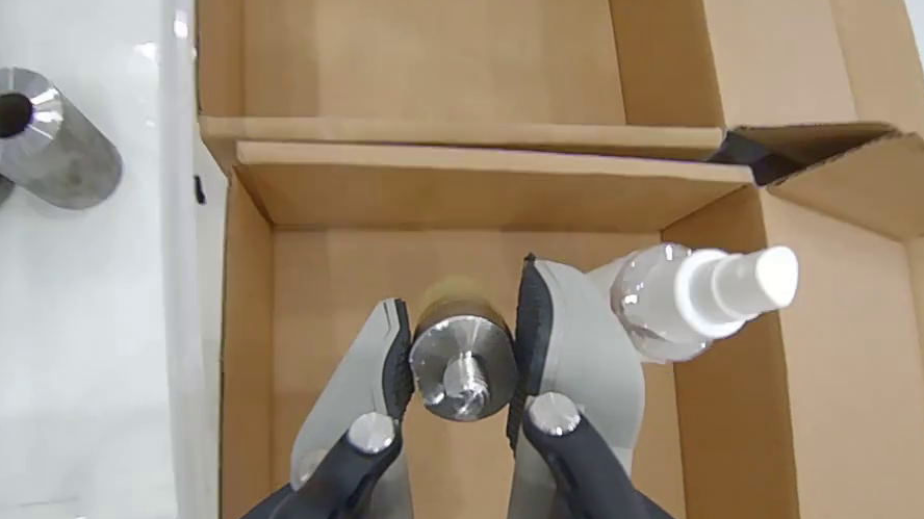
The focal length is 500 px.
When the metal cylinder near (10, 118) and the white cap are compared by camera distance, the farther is the metal cylinder.
